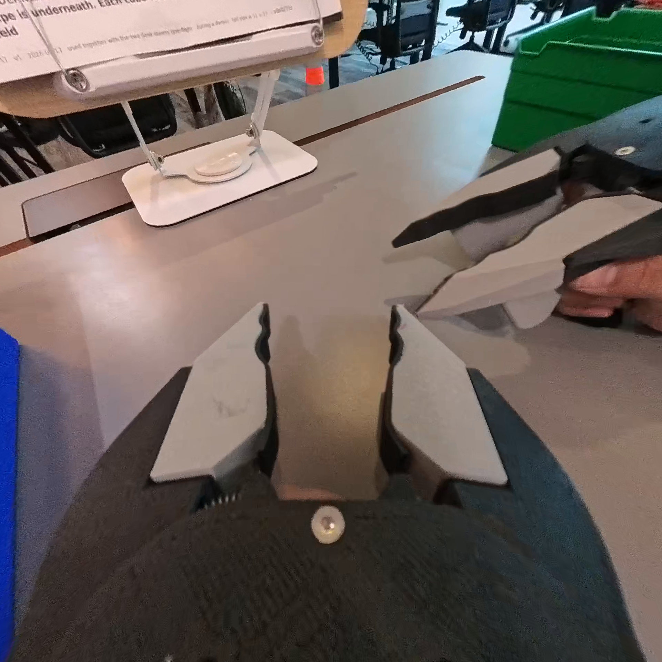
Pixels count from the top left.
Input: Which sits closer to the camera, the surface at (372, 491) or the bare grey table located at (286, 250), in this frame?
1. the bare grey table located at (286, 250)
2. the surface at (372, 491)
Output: 2.
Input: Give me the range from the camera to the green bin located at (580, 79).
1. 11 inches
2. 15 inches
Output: 1.
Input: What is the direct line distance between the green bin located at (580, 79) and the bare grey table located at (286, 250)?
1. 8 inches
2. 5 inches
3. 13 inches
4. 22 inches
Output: 3.
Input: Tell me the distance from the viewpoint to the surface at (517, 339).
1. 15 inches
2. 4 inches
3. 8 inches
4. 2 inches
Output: 3.
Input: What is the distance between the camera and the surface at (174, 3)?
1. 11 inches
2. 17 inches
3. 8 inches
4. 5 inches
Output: 3.
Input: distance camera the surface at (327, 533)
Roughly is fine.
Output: 2 inches.
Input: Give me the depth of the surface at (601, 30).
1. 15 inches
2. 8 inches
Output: 1.
